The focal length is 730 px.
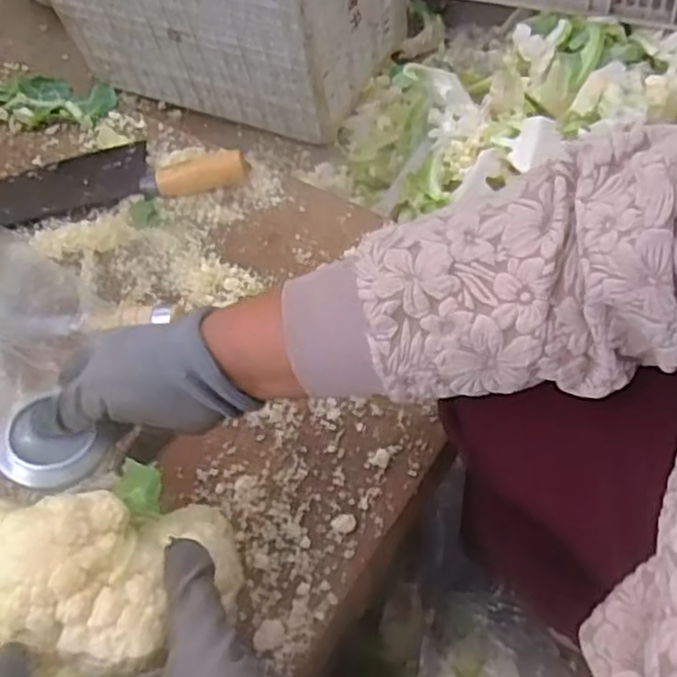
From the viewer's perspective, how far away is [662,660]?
9.05 inches

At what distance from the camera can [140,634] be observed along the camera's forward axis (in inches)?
13.40

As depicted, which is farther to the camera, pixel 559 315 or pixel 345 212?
pixel 345 212

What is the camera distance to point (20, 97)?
2.512 ft

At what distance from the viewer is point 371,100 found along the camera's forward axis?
1.13 m

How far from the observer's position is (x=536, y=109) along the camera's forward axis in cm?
72.0

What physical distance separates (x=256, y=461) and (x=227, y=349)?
158 mm

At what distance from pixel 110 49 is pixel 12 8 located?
0.37 m

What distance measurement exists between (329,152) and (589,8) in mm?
449

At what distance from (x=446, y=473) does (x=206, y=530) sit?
30.3 cm

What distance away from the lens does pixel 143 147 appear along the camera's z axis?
0.71 metres

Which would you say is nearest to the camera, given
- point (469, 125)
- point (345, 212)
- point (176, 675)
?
point (176, 675)

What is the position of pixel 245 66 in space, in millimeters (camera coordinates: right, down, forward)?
(-137, -400, 1044)

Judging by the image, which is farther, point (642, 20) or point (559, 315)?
point (642, 20)

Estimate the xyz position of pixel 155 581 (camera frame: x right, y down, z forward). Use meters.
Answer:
(-0.086, 0.114, 0.355)

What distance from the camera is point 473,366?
13.76 inches

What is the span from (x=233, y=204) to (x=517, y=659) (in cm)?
45.7

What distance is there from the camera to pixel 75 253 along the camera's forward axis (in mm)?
643

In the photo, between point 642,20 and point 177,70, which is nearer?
point 642,20

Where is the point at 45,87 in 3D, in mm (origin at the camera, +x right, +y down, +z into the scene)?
(-315, -271, 774)

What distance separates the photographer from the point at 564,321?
0.33 metres

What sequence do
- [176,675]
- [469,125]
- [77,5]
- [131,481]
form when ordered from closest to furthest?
1. [176,675]
2. [131,481]
3. [469,125]
4. [77,5]

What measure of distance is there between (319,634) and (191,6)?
845 millimetres
